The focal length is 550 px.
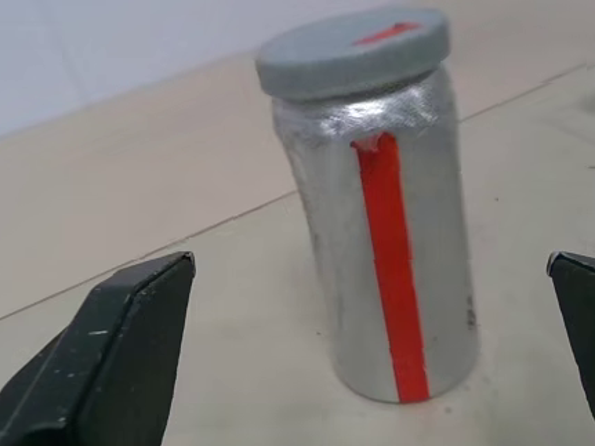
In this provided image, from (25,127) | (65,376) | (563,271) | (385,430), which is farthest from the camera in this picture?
(25,127)

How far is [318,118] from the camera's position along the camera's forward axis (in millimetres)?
129

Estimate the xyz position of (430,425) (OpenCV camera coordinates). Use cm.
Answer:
(4.0, 6.2, 16.1)

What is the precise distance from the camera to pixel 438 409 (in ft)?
0.54

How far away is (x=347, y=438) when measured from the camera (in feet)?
0.54

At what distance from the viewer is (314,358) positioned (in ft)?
0.64

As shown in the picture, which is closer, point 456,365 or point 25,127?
point 456,365

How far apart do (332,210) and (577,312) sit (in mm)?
66

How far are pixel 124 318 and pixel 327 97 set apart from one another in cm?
7.4

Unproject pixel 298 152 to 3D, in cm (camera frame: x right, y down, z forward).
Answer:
(0.0, -1.8, 13.7)

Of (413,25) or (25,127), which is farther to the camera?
(25,127)

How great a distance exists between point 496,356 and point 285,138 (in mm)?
103

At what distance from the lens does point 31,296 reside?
0.885 feet

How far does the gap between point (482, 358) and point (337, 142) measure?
3.81 inches

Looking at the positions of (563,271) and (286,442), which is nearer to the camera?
(563,271)

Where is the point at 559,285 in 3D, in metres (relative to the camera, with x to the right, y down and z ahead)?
(0.049, 0.012, 0.100)

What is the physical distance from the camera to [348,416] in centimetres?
17.1

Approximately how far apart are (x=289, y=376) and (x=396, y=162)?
9.4cm

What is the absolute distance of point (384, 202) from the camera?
0.14 meters

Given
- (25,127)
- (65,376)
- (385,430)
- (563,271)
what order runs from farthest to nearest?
(25,127) > (385,430) > (563,271) > (65,376)

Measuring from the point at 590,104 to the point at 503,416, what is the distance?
0.732 ft

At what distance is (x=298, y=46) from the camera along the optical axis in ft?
0.45

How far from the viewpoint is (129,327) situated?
0.237ft
